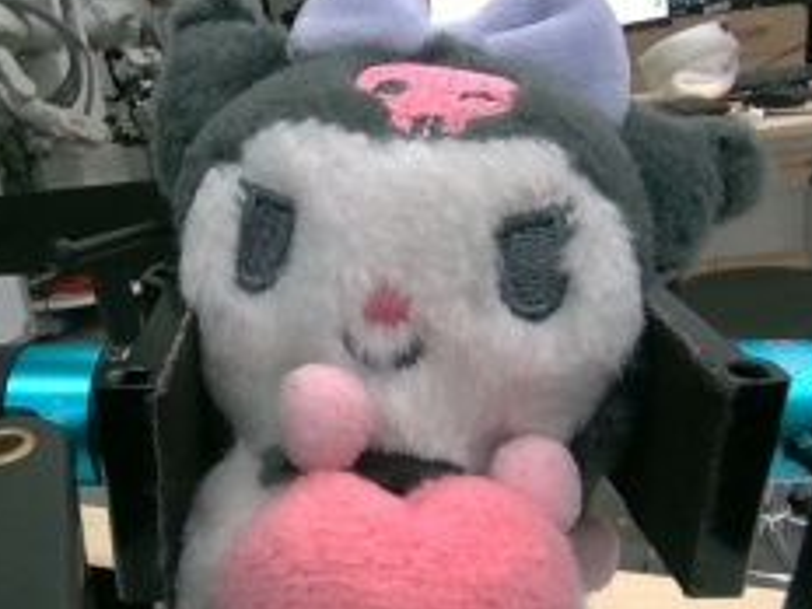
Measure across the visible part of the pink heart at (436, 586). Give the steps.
True span: about 2.7 cm
Opposite edges: (218, 586), (579, 586)
Span in the image = 579 - 218 = 361 px
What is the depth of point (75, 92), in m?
2.726
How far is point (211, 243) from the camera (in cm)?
7.0
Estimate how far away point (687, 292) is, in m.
1.055
